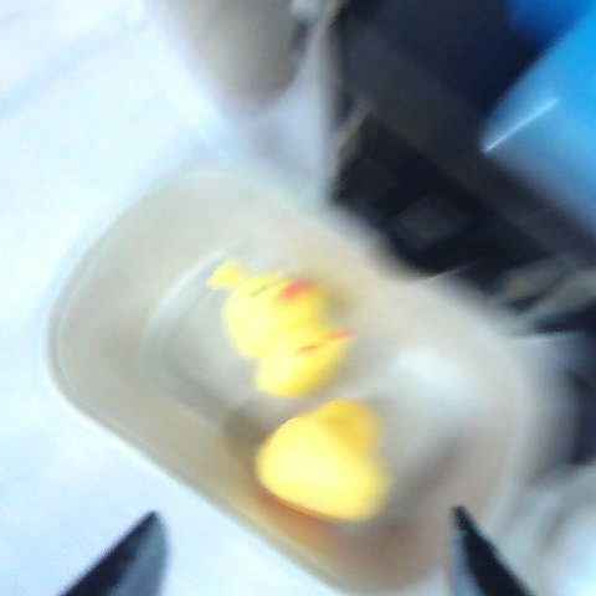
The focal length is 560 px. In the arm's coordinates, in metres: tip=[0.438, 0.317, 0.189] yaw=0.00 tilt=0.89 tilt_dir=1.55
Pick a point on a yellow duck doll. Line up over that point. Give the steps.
Yellow duck doll: at (276, 317)
Spot straight below the gripper: (336, 505)
Gap right in the picture ≈ -0.025 m
Gap up in the picture ≈ 0.068 m
Picture right, in the arm's axes = (cos(yaw), sin(yaw)) = (cos(0.00), sin(0.00)) = (1.000, 0.000)
Picture up, in the arm's axes = (-sin(yaw), cos(yaw)) = (0.000, 1.000)
Move = gap right × picture right + gap up × picture up = -0.025 × (1.000, 0.000) + 0.068 × (0.000, 1.000) = (-0.025, 0.068) m
Target = tip + move = (0.438, 0.317) + (-0.025, 0.068) = (0.413, 0.385) m
Distance to move = √((-0.025)² + 0.068²) = 0.072 m
Lined up before the move (within 0.02 m)? 0.072 ≥ 0.02, so no
